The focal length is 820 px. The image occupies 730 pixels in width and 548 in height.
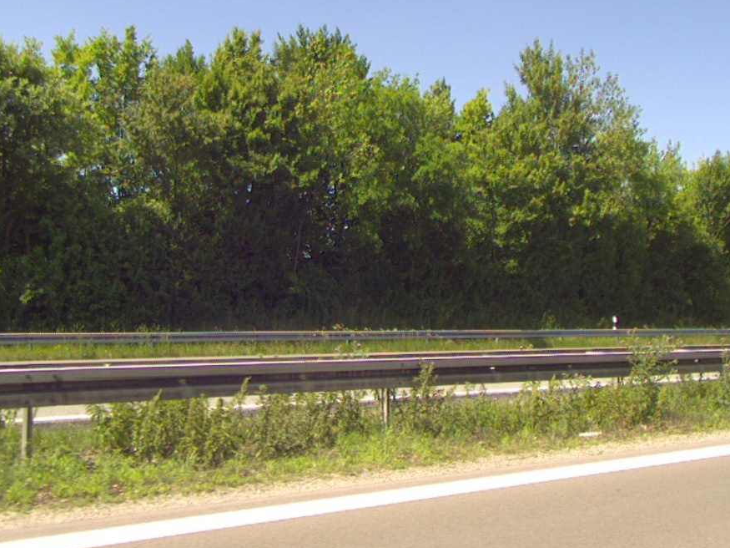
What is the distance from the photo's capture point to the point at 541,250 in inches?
1742

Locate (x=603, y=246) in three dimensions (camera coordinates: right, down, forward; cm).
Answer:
(1260, -143, 4679)

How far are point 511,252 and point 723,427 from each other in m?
33.7

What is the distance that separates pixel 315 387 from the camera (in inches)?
333

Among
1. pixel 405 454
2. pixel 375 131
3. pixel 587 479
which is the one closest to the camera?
pixel 587 479

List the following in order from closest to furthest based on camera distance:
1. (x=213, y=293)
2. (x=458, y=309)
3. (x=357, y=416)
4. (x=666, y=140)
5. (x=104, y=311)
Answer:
(x=357, y=416) < (x=104, y=311) < (x=213, y=293) < (x=458, y=309) < (x=666, y=140)

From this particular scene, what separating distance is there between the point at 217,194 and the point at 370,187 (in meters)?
6.08

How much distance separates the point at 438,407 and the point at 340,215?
29.7 m

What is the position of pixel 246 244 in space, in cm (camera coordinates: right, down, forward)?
(-485, -117, 3307)

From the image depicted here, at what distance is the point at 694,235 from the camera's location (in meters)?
49.1

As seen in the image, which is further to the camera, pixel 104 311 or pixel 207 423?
pixel 104 311

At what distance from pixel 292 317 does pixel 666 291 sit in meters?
27.0

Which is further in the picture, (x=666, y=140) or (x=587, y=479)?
(x=666, y=140)

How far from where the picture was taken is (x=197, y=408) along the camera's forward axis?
7070 millimetres

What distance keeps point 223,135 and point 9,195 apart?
853cm

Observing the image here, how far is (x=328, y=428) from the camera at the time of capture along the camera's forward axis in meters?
8.58

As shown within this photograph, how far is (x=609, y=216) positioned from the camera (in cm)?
4829

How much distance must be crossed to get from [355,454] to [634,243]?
43.2 meters

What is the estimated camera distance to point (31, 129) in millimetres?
26922

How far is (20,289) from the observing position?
2665 cm

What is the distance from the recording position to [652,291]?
167 feet

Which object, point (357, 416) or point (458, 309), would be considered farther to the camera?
point (458, 309)

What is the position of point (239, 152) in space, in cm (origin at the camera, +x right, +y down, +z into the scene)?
(-505, -464, 3233)
